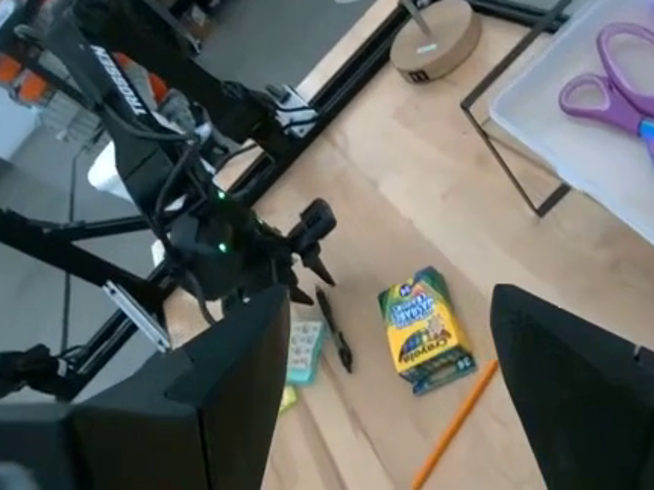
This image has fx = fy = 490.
The orange pencil lies ahead of the gripper tips, along the gripper axis, by 0.258 m.
The lateral move that lines the hand up with the purple-handled scissors is 0.183 m to the right.
The sideways correction needed to align the end effector with the orange pencil is 0.089 m to the right.
The forward offset of the purple-handled scissors from the gripper's fingertips along the tool axis is 0.236 m.
